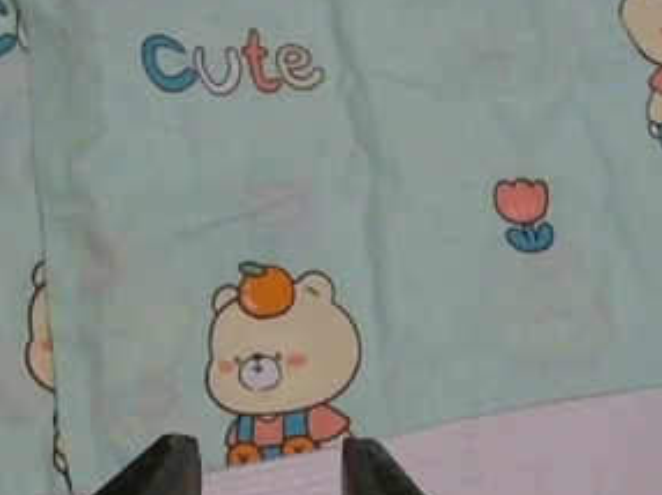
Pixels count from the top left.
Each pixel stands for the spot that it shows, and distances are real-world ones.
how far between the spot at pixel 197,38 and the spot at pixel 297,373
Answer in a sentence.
My estimate is 6.1 inches.
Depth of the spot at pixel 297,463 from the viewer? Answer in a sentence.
It's about 15.4 inches away.
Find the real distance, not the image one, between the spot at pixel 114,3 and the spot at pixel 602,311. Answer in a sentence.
I get 10.9 inches.
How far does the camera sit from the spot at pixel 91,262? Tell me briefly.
About 14.7 inches from the camera.
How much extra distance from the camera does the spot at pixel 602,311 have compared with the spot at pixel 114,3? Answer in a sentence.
My estimate is 2.6 inches.
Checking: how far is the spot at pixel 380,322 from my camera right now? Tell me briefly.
16.5 inches, roughly.
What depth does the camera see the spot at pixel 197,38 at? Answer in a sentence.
That's 16.2 inches.
